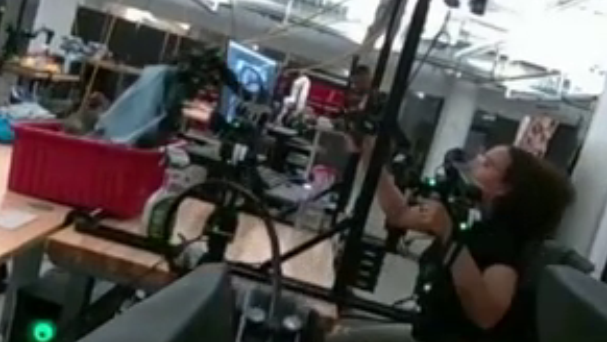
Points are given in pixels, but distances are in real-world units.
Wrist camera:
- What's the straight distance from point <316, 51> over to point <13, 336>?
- 391 cm
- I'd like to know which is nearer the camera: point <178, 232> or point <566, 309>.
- point <566, 309>
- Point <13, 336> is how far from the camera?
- 227 cm
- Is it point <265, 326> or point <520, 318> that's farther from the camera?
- point <520, 318>
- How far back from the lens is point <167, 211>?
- 206 cm
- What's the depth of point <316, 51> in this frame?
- 570 cm
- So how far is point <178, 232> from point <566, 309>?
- 205 cm
